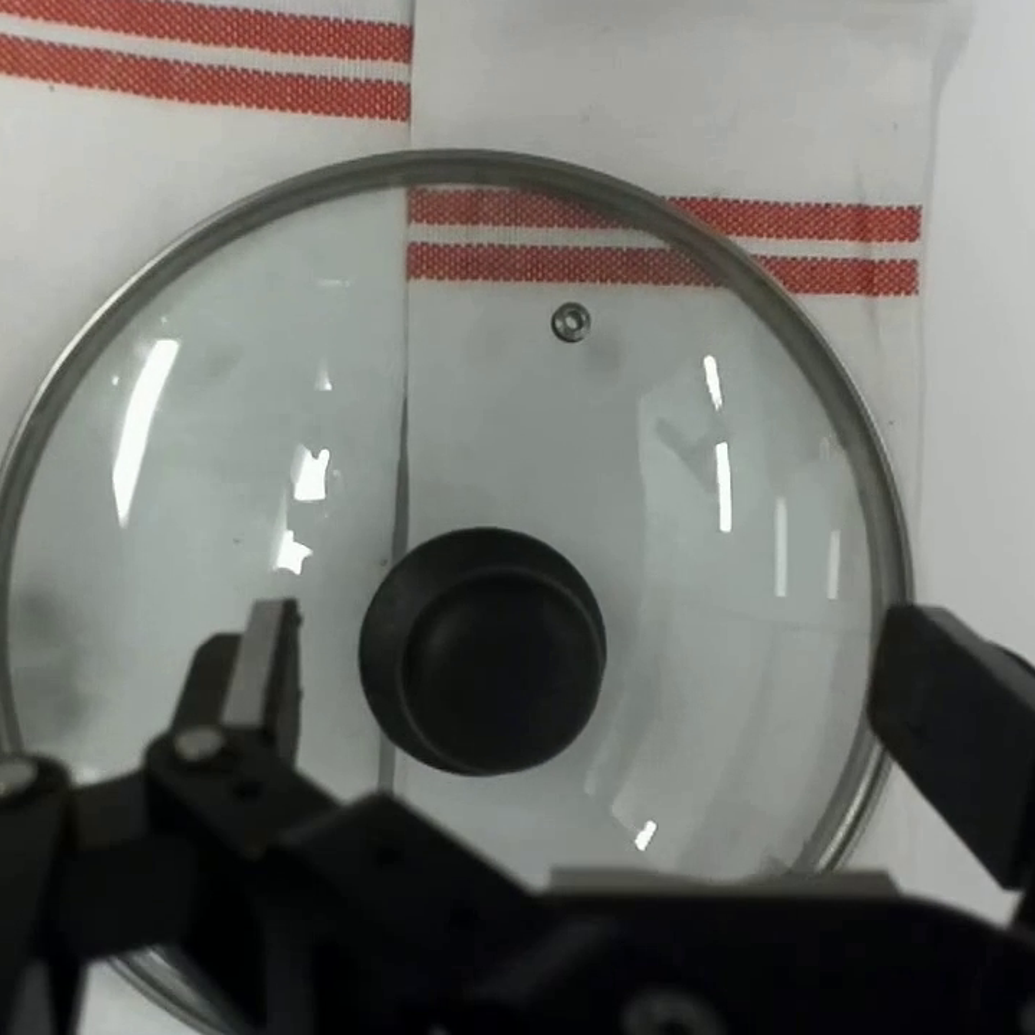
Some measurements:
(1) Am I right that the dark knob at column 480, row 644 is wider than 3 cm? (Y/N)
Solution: Y.
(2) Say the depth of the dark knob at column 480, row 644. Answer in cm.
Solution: 24.0
